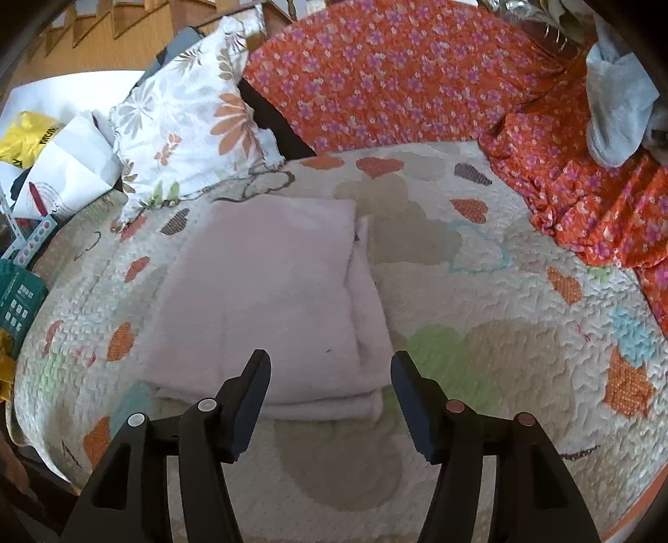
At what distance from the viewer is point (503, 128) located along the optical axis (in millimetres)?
353

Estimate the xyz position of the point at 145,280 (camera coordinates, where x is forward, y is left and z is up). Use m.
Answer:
(0.320, 0.283, 0.011)

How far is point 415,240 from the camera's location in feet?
0.94

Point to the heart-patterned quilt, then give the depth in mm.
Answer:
(480, 301), 219 mm

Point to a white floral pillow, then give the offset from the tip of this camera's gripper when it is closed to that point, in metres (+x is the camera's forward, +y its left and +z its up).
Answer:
(196, 121), offset (0.260, 0.270, 0.372)

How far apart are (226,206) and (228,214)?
26mm

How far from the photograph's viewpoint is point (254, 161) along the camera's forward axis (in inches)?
18.47

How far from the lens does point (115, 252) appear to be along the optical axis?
401 millimetres

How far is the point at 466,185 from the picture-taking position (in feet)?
1.14

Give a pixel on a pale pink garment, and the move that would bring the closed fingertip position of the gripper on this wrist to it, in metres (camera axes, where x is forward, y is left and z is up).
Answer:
(276, 301), offset (0.070, 0.043, 0.025)

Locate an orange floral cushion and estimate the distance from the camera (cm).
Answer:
(397,79), 38.9 cm

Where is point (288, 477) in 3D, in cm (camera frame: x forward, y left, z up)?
(13.8, 2.8, -12.9)

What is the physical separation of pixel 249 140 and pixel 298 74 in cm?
18.0

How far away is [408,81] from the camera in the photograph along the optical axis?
387mm

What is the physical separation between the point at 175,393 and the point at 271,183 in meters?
0.38

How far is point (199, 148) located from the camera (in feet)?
1.36

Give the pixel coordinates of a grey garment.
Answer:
[618, 113]

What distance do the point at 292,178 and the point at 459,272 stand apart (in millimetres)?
324

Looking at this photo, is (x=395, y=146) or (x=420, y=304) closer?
(x=420, y=304)

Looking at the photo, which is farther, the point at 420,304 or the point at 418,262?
the point at 418,262

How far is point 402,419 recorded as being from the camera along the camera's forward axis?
0.16 meters

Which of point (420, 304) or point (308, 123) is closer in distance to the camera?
point (420, 304)
